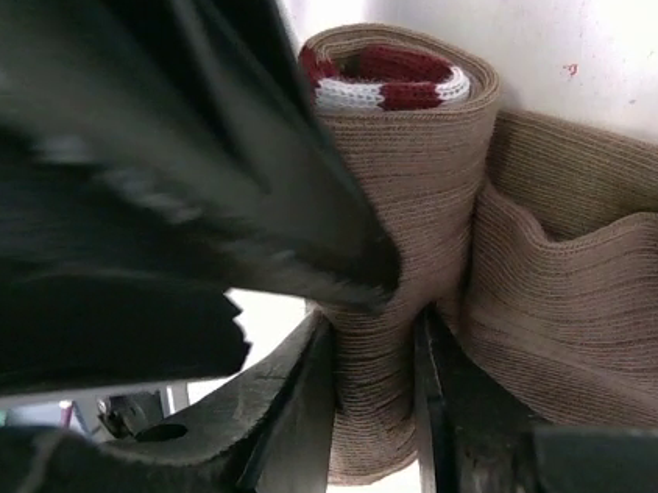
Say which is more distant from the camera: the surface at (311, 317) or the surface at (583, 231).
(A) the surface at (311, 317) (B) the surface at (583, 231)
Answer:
A
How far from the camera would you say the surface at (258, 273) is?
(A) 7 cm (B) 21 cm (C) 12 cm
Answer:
A
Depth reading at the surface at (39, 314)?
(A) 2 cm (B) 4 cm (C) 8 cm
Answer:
C
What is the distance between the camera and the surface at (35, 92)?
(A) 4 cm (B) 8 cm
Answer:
A
